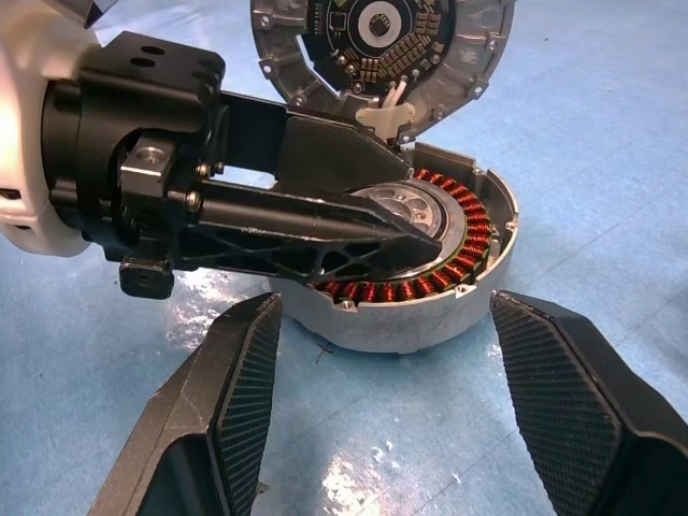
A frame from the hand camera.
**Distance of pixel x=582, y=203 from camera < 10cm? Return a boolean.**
False

